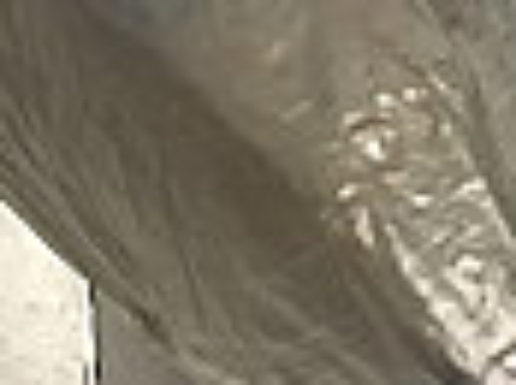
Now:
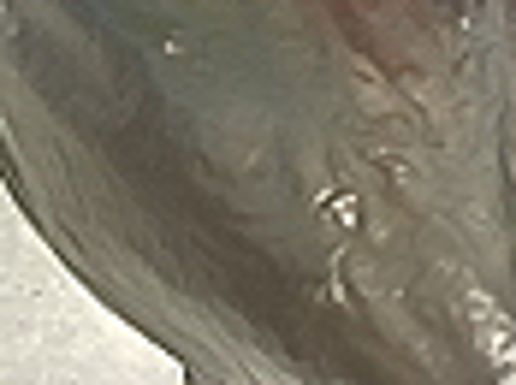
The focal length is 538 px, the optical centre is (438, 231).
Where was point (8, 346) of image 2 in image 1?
out of view
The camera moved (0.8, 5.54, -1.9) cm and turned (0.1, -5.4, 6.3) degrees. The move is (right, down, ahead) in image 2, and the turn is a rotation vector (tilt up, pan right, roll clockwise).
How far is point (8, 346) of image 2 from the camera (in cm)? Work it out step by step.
In image 1: out of view, so can't triangulate
Depth by eye ~ 63.2 cm
